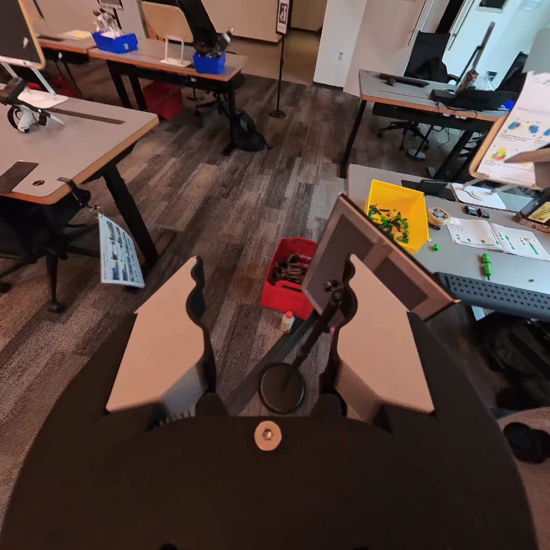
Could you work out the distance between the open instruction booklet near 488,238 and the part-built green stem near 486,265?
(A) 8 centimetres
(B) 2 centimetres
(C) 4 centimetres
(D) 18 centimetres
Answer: D
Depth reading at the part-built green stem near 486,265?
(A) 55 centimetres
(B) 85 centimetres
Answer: B
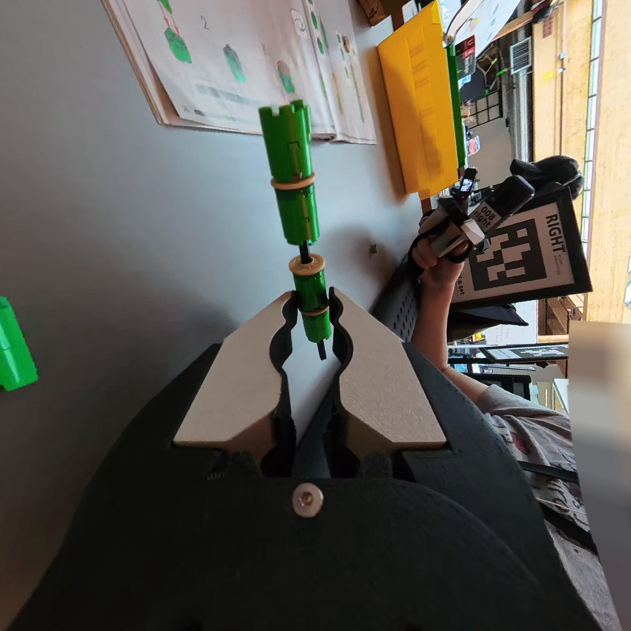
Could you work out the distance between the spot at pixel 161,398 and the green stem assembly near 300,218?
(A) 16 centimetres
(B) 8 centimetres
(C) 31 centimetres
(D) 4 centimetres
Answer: B
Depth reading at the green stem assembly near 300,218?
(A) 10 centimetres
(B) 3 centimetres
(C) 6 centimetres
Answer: A
